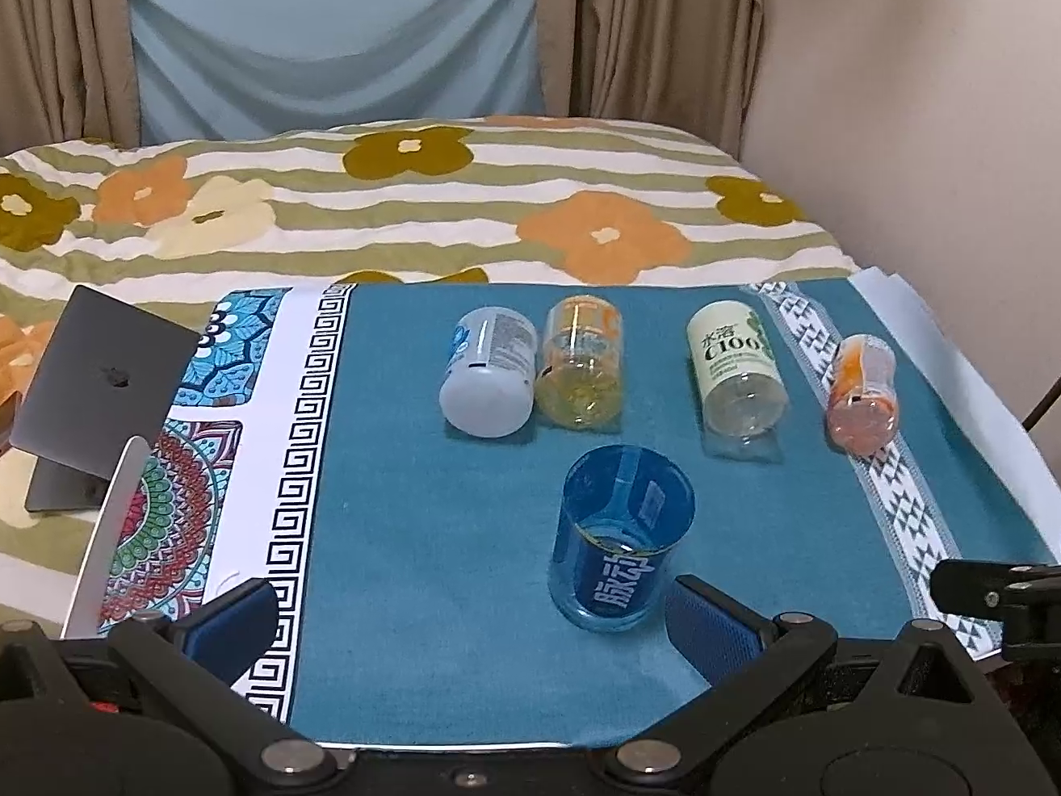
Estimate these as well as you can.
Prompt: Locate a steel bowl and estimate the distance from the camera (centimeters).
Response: Steel bowl not found

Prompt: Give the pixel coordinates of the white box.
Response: Not found

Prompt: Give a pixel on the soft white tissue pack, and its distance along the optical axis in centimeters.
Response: Soft white tissue pack not visible

